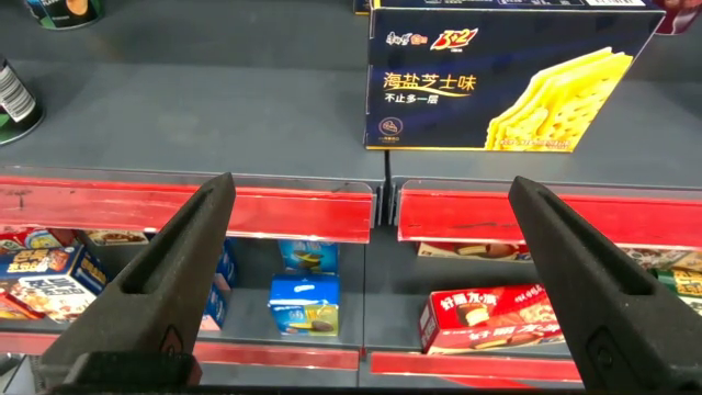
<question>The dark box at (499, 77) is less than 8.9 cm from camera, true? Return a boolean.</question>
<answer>false</answer>
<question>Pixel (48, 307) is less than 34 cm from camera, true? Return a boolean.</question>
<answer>false</answer>
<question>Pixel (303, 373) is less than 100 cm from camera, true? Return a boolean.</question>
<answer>true</answer>
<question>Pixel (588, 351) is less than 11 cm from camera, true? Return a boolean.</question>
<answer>true</answer>
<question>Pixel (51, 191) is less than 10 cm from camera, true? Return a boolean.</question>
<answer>false</answer>
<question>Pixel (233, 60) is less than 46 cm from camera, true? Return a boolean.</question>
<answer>true</answer>
